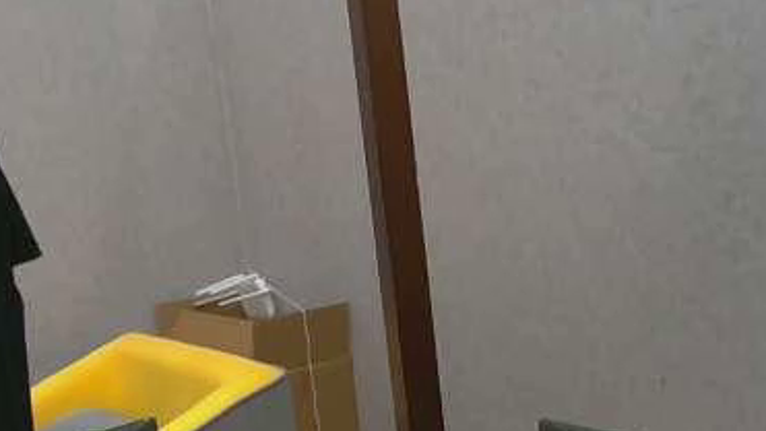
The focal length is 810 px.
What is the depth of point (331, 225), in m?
2.268
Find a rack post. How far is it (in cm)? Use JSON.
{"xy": [399, 182], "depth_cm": 75.5}
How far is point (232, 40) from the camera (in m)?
2.563
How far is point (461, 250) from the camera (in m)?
1.862
